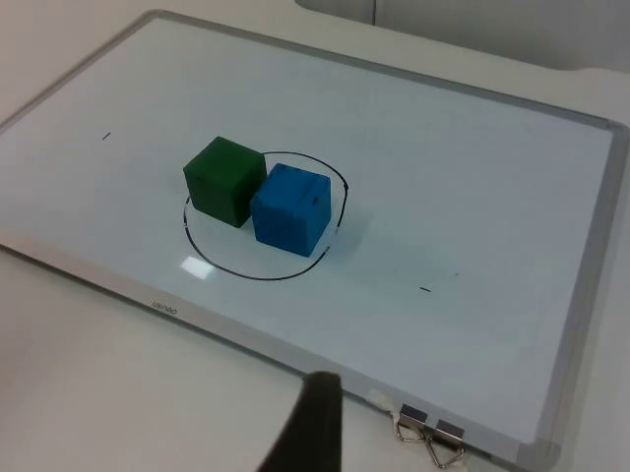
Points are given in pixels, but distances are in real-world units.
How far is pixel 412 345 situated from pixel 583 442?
125 mm

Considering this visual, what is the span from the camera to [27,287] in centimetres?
49.0

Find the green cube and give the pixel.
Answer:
(225, 181)

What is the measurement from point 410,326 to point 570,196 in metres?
0.208

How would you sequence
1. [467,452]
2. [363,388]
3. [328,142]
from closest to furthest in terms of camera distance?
[467,452] < [363,388] < [328,142]

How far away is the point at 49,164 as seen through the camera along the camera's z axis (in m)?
0.584

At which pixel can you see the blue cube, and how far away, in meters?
(289, 207), 0.461 meters

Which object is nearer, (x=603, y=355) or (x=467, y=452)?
(x=467, y=452)

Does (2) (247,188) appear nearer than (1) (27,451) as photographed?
No

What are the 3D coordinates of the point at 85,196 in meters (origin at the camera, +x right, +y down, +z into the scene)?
(-0.209, -0.052, 0.553)

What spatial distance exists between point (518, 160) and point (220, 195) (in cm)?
28.4

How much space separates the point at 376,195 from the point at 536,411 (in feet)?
0.759

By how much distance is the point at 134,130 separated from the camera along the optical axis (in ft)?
2.018

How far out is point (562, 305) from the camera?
0.461 m

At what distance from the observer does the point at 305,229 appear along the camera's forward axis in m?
0.467

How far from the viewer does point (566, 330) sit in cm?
44.7

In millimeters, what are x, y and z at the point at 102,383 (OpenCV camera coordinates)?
(-150, 93, 431)

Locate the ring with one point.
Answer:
[346,186]

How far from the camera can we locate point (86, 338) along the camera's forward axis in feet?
1.494

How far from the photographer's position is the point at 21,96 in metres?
0.666
